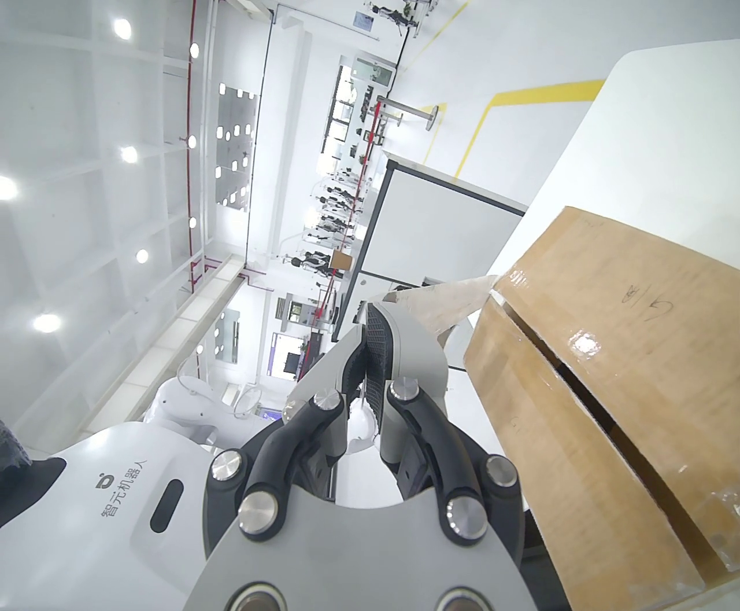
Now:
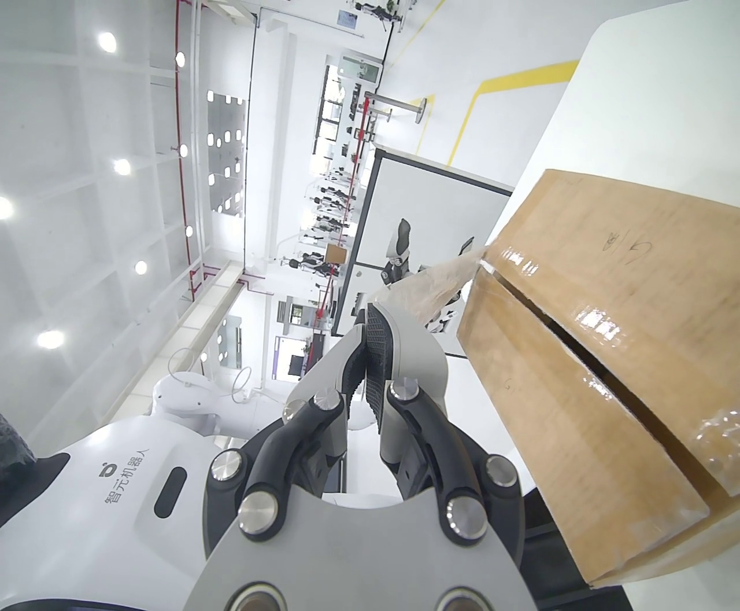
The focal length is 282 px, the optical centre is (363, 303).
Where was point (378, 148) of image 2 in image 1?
[390, 158]
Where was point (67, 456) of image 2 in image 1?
[63, 462]
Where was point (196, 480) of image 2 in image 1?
[192, 494]
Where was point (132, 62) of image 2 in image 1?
[145, 50]
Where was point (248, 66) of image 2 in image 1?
[262, 61]
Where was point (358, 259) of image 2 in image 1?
[364, 268]
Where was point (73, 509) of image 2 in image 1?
[68, 519]
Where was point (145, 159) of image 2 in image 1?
[153, 148]
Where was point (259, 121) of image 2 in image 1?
[269, 117]
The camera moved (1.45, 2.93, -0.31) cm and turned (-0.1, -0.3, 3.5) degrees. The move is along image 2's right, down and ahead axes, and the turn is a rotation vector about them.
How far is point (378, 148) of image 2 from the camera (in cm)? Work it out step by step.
Match in image 1: (390, 158)
Lens distortion: small
Without the rotation = (390, 158) rotated by (0.1, 0.3, -3.5) degrees = (383, 156)
Shift in y = 156 - 148 = 8 px, too small to triangulate
Estimated depth ~ 79.8 cm
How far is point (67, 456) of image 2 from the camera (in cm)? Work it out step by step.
Match in image 1: (63, 462)
Lens distortion: too large to triangulate
Estimated depth ~ 35.3 cm
